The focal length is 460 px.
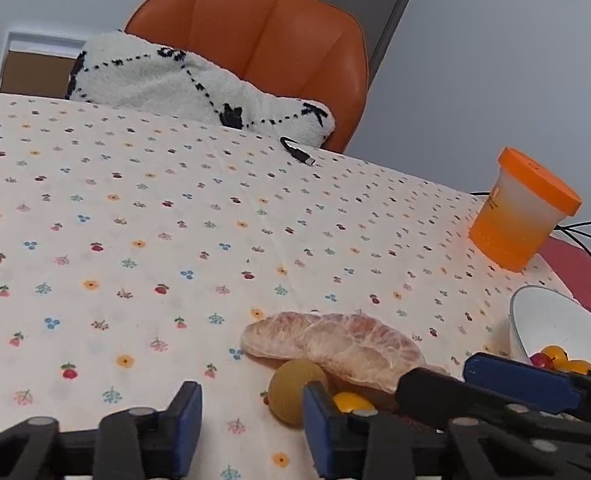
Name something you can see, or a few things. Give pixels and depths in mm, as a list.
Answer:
- flower-print tabletop [12, 254]: 207 mm

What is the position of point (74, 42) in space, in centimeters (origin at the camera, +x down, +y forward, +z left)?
(-69.6, 134.3, 73.3)

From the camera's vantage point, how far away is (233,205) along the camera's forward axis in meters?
0.34

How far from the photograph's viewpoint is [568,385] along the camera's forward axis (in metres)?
0.16

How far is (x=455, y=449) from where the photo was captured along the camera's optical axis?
88 millimetres

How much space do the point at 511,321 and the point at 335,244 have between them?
0.14 m

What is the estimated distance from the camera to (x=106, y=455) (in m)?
0.07

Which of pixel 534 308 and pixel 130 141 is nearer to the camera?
pixel 534 308

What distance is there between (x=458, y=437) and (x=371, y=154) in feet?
5.69

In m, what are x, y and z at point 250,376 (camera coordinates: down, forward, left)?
(0.064, 0.208, 0.021)

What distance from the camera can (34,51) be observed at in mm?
1248

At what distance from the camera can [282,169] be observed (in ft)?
1.39

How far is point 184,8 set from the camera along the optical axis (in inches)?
31.30

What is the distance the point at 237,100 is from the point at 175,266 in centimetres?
59.9

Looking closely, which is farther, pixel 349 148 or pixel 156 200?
pixel 349 148

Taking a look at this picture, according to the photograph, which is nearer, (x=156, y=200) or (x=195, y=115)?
(x=156, y=200)

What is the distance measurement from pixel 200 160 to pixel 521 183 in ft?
1.01

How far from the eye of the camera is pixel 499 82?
121.7cm
